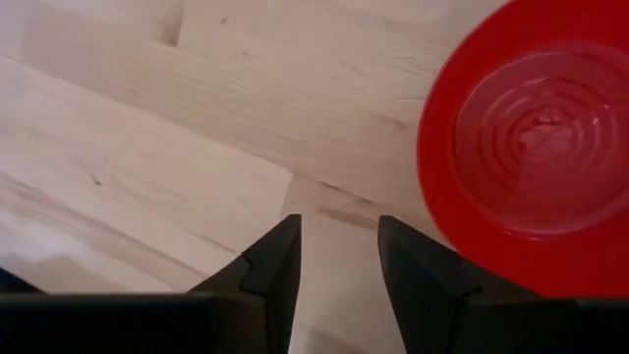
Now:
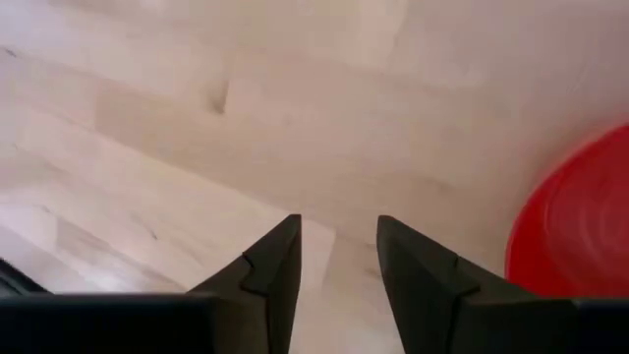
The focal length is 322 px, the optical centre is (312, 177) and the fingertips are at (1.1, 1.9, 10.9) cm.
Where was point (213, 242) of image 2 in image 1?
[164, 187]
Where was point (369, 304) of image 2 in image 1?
[326, 246]
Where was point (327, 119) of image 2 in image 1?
[288, 54]
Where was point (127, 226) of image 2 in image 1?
[64, 171]
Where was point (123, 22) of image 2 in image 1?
out of view
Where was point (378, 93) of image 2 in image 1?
[340, 28]
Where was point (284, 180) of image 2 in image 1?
[240, 118]
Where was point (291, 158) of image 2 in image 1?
[248, 95]
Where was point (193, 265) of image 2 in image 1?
[142, 212]
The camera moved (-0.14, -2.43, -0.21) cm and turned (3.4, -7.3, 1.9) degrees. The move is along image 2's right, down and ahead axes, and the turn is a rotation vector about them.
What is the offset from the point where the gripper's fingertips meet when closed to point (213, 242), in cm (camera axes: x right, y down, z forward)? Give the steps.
In image 1: (164, 187)
Lens distortion: small
Corrected for the turn = (164, 187) rotated by (-3.4, 7.3, -1.9) degrees = (211, 209)
Shift in y = 209 - 242 = -33 px
Pixels from centre = 209 - 177 = 32 px
Depth = (focal length * move down - pixels from centre * move ahead) / shift = (322 * (-2.43) - 32 * (-0.21)) / (-33) = (-782.46 - (-6.72)) / (-33) = -775.74 / (-33) = 23.5 cm
Right of the camera = (x - centre x) * depth / focal length = (213 - 312) * 23.5 / 322 = -7.2 cm
Down from the camera = (y - centre y) * depth / focal length = (242 - 177) * 23.5 / 322 = 4.7 cm
Offset = (right, down, depth) - fingertips = (-7.2, 4.7, 23.5) - (1.1, 1.9, 10.9) = (-8.3, 2.8, 12.6) cm
If I closed now, would that point be between the fingertips? no
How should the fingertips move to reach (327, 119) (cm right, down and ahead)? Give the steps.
In image 1: (288, 54)
Lens distortion: small
Corrected for the turn = (288, 54) rotated by (-3.4, 7.3, -1.9) degrees = (325, 76)
Shift in y = 76 - 119 = -43 px
Pixels from centre = 76 - 177 = -101 px
Depth = (focal length * move down - pixels from centre * move ahead) / shift = (322 * (-2.43) - (-101) * (-0.21)) / (-43) = (-782.46 - 21.21) / (-43) = -803.67 / (-43) = 18.7 cm
Right of the camera = (x - centre x) * depth / focal length = (327 - 312) * 18.7 / 322 = 0.9 cm
Down from the camera = (y - centre y) * depth / focal length = (119 - 177) * 18.7 / 322 = -3.4 cm
Offset = (right, down, depth) - fingertips = (0.9, -3.4, 18.7) - (1.1, 1.9, 10.9) = (-0.2, -5.3, 7.8) cm
If I closed now, would that point be between the fingertips? no
